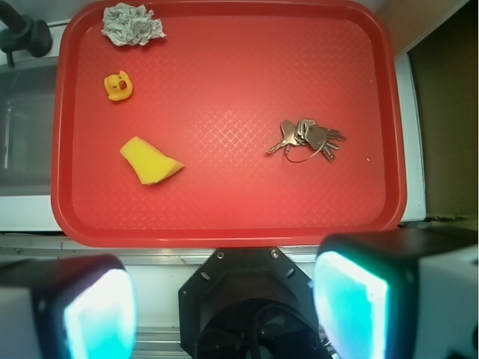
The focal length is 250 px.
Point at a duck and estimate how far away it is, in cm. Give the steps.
Pixel: (118, 85)
Edges: (113, 74), (124, 100)
Size in pixels = sqrt((124 - 113)^2 + (100 - 74)^2) = 28 px
Actual size: about 3.0 cm
Depth = focal length * actual size / size in pixels = 250 * 3.0 / 28 = 26.8 cm
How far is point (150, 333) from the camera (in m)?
0.270
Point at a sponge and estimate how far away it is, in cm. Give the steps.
Pixel: (150, 160)
Edges: (122, 148), (167, 176)
Size in pixels = sqrt((167 - 122)^2 + (176 - 148)^2) = 53 px
Actual size: about 5.8 cm
Depth = focal length * actual size / size in pixels = 250 * 5.8 / 53 = 27.4 cm
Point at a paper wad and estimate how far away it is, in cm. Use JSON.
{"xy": [132, 25], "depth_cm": 26.3}
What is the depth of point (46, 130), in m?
0.284
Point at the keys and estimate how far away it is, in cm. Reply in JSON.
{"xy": [307, 139], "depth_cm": 28.3}
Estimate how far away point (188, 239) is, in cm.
26.7
